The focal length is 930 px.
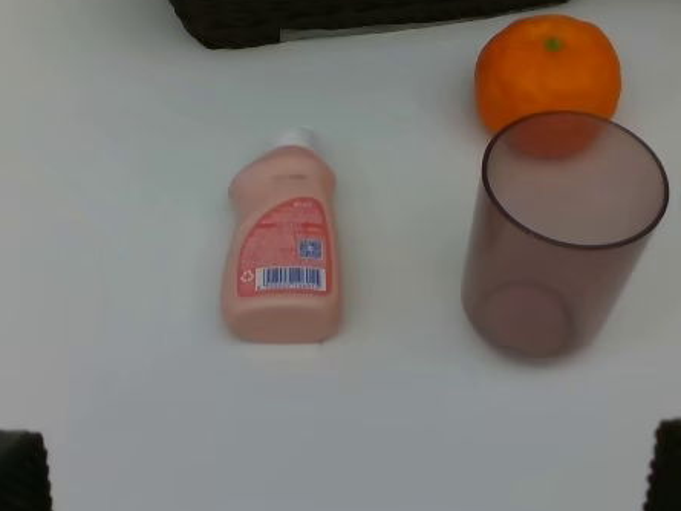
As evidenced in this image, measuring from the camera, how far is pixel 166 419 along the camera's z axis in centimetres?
39.5

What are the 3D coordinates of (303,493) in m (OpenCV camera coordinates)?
(-0.015, 0.096, 0.379)

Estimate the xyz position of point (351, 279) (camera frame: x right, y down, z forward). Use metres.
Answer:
(0.005, 0.011, 0.441)

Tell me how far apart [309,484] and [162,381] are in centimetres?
7.9

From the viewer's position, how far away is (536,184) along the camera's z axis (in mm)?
393

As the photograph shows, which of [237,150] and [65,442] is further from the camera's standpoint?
[237,150]

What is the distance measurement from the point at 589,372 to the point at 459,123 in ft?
0.52

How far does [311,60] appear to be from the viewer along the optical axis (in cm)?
52.6

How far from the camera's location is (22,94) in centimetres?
50.2

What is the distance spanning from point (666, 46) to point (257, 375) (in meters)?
0.31

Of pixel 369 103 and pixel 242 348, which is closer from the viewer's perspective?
pixel 242 348

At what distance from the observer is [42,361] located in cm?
40.9

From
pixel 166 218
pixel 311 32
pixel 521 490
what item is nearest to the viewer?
pixel 521 490

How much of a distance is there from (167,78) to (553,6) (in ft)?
0.77

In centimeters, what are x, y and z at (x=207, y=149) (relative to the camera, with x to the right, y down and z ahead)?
(-7.0, -5.6, 48.4)

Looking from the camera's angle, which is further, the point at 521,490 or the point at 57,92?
the point at 57,92

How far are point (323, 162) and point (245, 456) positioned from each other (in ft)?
0.49

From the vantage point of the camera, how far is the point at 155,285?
0.43 meters

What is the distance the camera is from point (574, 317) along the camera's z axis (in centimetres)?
37.8

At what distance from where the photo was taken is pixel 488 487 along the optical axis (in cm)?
38.4

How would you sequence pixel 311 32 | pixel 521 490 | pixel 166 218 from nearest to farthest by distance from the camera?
pixel 521 490, pixel 166 218, pixel 311 32

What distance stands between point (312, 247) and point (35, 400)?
0.446 ft

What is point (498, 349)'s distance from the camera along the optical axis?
1.381 ft
